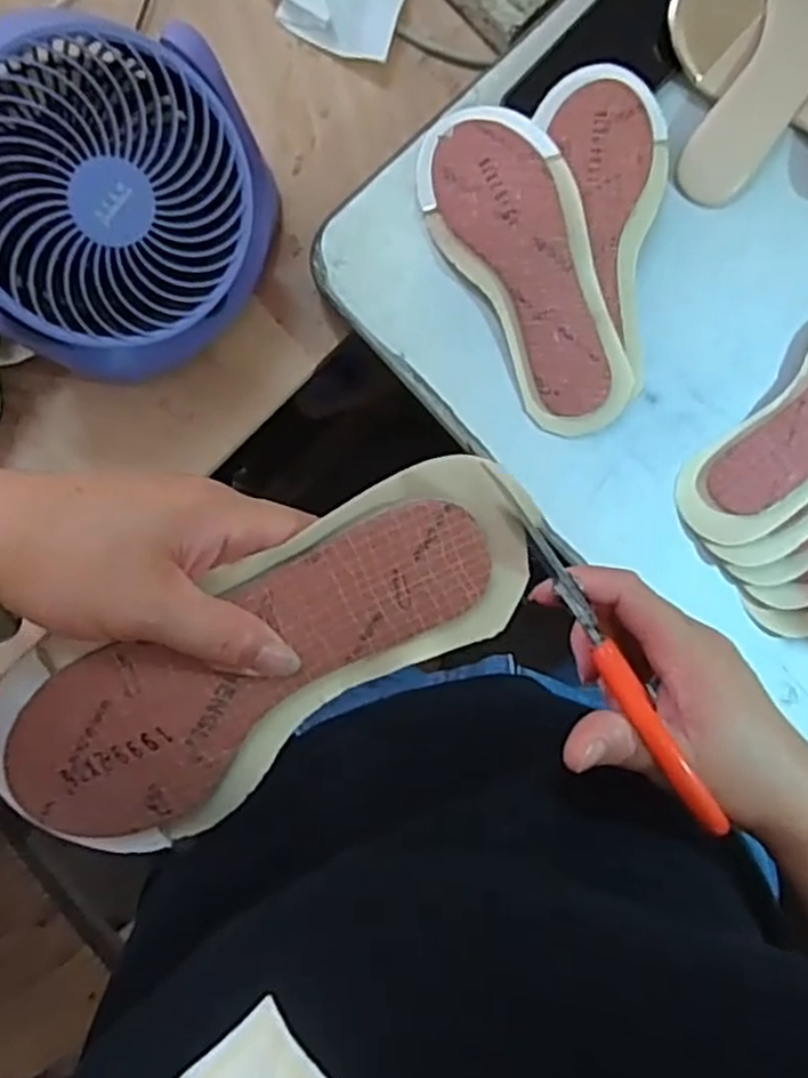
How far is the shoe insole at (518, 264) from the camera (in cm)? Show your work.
Edges: (451, 113), (617, 417)
True size: about 24.4 cm
Size in the image = sqrt((617 - 451)^2 + (417 - 113)^2) = 346 px
Focal length: about 770 px
Distance = focal length * true size / size in the image = 770 * 24.4 / 346 = 54.3 cm
